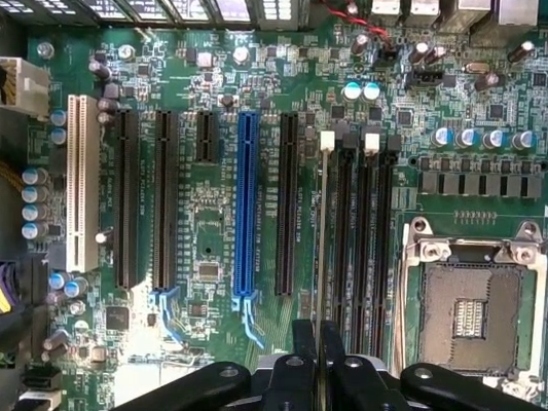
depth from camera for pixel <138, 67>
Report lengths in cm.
Around 20.8cm.
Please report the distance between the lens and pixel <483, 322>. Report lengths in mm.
The camera is 203mm from pixel <483, 322>.
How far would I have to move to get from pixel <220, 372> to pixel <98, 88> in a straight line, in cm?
~16.7cm
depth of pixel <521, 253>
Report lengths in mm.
Roughly 195mm from the viewpoint.
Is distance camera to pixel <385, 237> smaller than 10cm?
No
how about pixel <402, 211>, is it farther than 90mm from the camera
Yes
